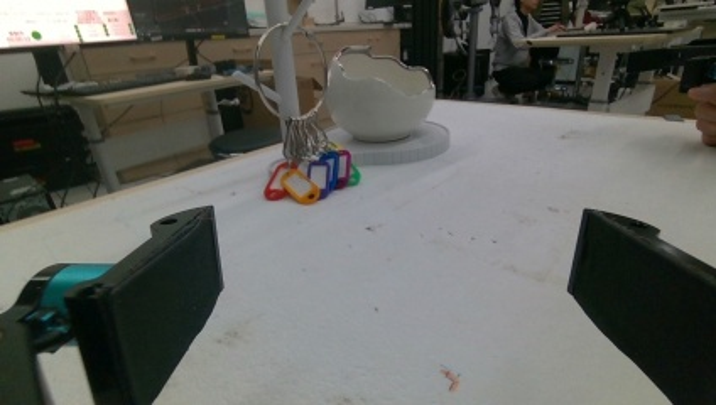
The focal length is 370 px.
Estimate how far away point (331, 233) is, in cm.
26.5
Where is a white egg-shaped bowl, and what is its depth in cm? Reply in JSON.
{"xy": [380, 90], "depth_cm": 38.7}
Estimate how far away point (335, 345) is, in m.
0.167
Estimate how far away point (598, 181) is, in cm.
32.9
